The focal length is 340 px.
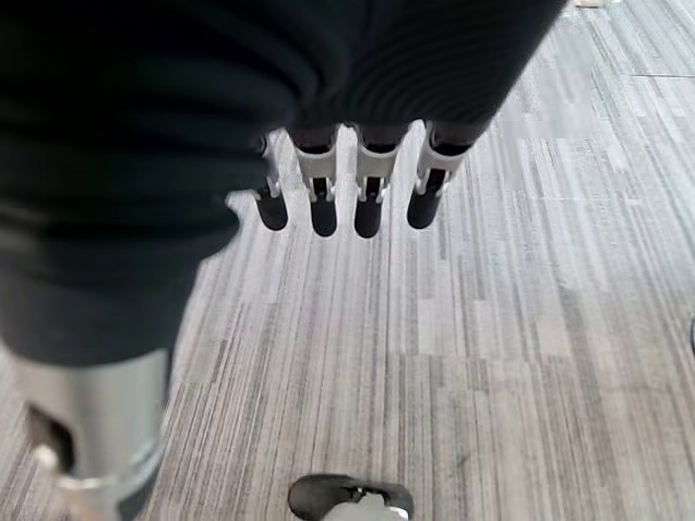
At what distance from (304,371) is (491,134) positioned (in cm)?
69.1

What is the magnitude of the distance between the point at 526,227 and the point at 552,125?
0.299 meters

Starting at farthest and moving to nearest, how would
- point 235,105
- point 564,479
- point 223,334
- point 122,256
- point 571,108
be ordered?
point 571,108
point 223,334
point 564,479
point 122,256
point 235,105

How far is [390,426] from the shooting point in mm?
551

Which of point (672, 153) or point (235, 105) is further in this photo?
point (672, 153)

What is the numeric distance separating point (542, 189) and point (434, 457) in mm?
590

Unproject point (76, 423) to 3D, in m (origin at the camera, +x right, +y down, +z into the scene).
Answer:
(-0.093, 0.056, 0.111)

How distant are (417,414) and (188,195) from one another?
22.65 inches

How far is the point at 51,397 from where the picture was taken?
10.6 cm

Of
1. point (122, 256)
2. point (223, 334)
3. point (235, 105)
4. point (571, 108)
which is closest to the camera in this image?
point (235, 105)

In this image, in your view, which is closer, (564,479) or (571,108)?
(564,479)

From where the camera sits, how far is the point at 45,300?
92 mm

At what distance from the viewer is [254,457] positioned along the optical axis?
0.524 m

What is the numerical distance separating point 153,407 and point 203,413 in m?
0.510

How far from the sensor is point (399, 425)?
1.809 feet

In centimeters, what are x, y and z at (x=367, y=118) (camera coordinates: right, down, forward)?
(0.6, -4.2, 10.4)

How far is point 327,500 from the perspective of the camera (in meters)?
0.483

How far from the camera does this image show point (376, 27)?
78 millimetres

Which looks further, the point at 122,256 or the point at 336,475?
the point at 336,475

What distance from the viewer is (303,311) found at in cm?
65.3

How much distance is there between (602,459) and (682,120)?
81.2 cm

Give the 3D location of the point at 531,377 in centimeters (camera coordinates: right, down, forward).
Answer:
(30.8, 19.7, 58.0)

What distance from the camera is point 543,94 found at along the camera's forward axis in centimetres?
89.8
